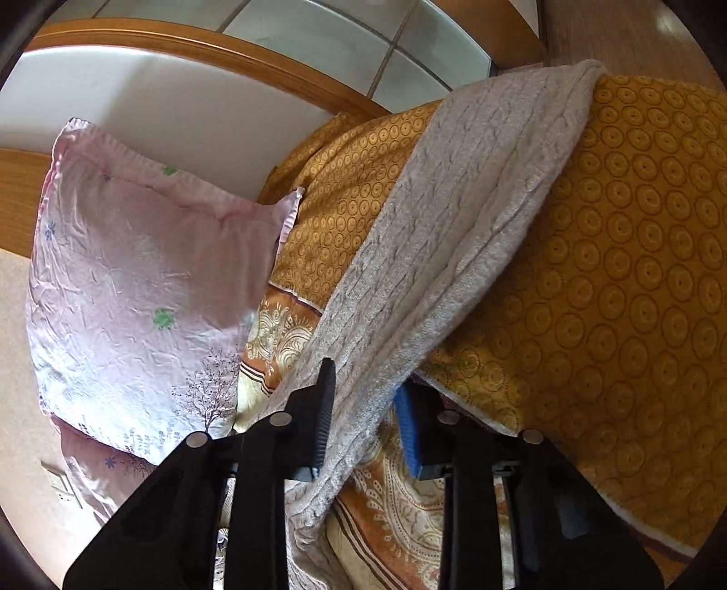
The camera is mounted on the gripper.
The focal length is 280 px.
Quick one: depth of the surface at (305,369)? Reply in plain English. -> Its depth is about 8 in.
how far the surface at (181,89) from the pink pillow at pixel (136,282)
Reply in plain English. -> Somewhere around 12 in.
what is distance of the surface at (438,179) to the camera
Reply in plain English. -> It's about 5 in away.
